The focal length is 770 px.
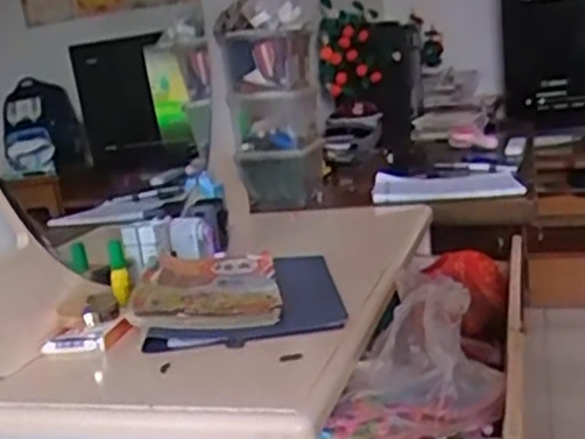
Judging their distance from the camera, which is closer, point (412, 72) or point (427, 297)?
point (427, 297)

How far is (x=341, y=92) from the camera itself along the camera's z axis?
7.605 feet

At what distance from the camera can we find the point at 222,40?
61.75 inches

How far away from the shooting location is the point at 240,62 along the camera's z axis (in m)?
1.611

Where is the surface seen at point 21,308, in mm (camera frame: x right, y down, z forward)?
(-320, 105, 918)

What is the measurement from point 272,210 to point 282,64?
0.327 m

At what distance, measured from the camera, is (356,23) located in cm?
236.4

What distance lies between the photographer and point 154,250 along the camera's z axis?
1.198 meters

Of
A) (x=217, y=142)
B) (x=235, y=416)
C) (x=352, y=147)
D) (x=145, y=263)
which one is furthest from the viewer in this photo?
(x=352, y=147)

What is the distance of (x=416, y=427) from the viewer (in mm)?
793

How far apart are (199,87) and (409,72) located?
1.166 metres

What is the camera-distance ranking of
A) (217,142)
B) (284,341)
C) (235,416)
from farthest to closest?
1. (217,142)
2. (284,341)
3. (235,416)

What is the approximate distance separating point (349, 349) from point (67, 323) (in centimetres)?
35.4

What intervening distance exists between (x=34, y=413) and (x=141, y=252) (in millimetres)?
412

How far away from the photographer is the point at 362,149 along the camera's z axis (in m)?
2.243

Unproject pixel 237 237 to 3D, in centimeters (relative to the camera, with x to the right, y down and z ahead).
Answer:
(-11.5, 3.9, 163.7)

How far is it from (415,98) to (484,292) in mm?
1415

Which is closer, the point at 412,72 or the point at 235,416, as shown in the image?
the point at 235,416

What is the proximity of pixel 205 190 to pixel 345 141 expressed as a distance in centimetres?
86.7

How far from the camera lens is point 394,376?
81.1cm

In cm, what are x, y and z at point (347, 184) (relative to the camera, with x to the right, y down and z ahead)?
(15.1, -9.7, 214.9)

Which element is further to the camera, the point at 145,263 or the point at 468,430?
the point at 145,263

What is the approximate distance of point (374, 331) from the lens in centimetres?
92.4
